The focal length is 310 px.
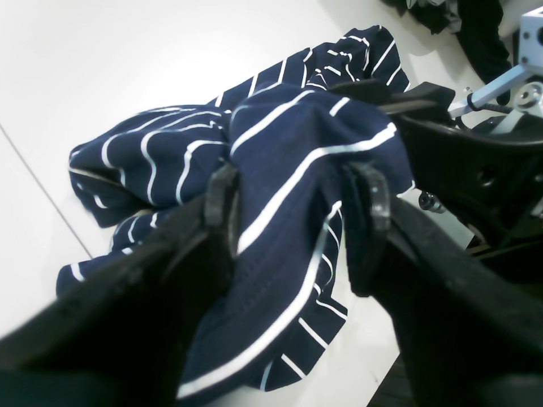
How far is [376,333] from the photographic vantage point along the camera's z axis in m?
0.282

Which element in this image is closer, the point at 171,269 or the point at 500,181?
the point at 171,269

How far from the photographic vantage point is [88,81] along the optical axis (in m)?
0.270

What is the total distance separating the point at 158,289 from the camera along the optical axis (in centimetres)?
7.0

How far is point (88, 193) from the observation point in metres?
0.225

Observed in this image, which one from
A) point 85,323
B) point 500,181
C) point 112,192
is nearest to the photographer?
point 85,323

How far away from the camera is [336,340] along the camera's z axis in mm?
267

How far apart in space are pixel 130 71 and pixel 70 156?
0.336 feet

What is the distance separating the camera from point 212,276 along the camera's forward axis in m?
0.084

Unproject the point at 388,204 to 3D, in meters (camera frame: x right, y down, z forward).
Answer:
(0.031, 0.000, 0.079)

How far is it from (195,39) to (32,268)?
0.831ft

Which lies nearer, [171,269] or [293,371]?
[171,269]

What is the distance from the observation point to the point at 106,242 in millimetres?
229

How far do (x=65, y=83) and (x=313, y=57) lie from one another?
0.785 feet

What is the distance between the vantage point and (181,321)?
79 millimetres

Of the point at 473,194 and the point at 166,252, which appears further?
the point at 473,194

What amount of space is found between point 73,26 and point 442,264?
348mm

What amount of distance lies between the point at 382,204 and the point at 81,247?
21.6 cm

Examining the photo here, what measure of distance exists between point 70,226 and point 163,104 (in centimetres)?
12.8

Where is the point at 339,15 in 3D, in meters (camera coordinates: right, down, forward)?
(0.102, -0.279, 0.449)

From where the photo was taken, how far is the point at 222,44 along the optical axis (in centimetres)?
33.9

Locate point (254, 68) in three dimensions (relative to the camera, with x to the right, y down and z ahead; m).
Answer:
(-0.018, -0.148, 0.343)

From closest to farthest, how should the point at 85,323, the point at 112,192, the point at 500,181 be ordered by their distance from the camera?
the point at 85,323 < the point at 500,181 < the point at 112,192
